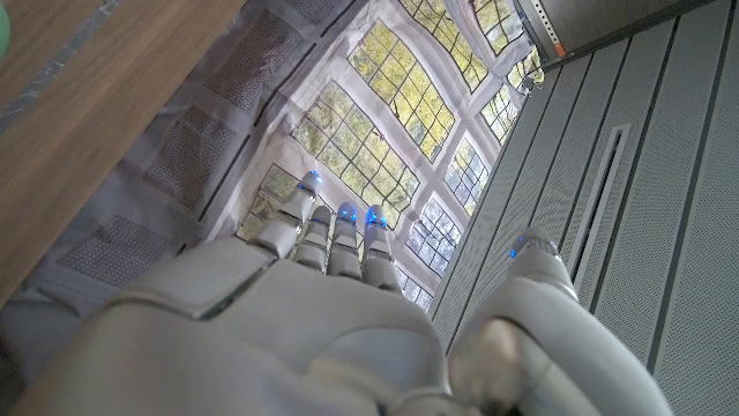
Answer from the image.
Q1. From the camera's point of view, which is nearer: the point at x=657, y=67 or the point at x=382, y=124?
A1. point at x=382, y=124

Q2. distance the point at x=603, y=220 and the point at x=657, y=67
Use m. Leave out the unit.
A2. 0.90

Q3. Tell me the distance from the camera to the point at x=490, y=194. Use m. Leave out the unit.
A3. 1.79

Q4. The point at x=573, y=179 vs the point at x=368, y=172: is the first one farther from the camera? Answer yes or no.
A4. yes

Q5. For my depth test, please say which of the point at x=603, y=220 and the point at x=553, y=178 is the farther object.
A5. point at x=553, y=178

